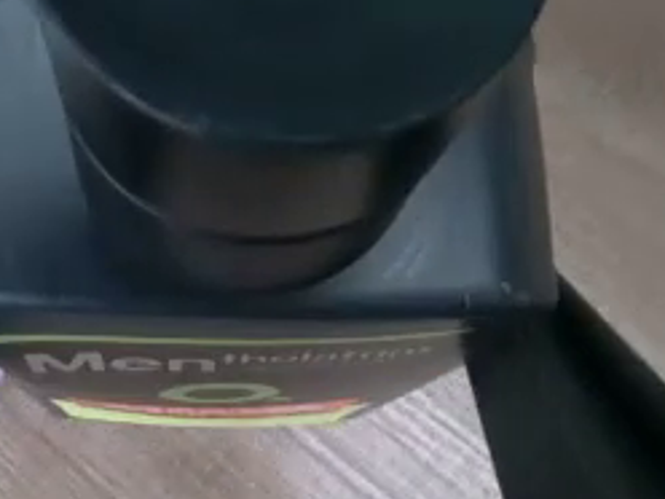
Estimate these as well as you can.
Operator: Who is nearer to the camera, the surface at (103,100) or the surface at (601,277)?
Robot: surface at (103,100)
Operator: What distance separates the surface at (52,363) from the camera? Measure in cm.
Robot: 9.7
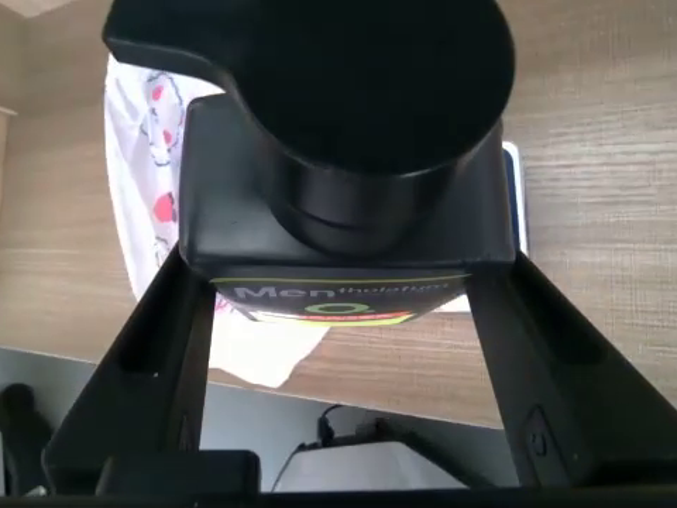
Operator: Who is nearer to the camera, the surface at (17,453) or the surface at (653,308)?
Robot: surface at (653,308)
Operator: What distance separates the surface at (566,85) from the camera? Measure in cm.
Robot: 36.4
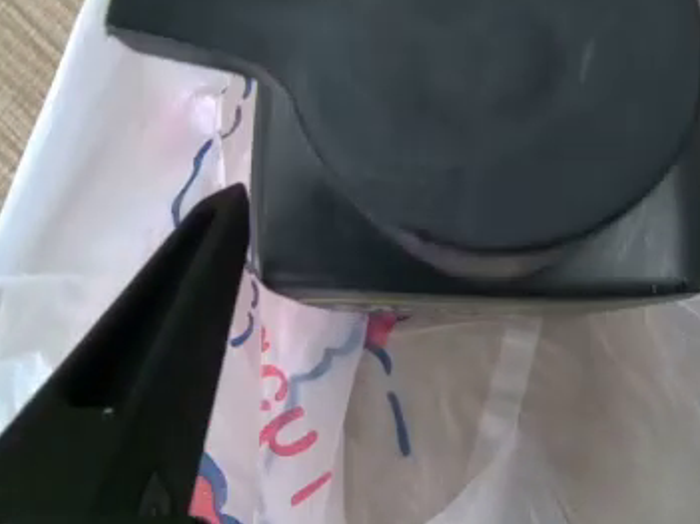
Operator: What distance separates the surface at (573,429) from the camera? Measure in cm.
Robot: 16.9
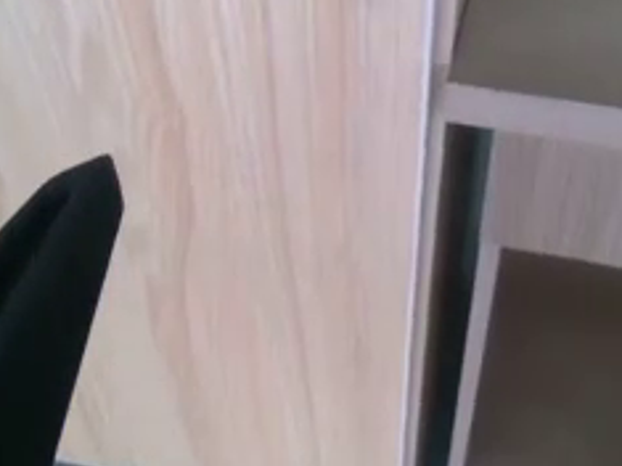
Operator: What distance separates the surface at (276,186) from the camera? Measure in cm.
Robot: 59.2
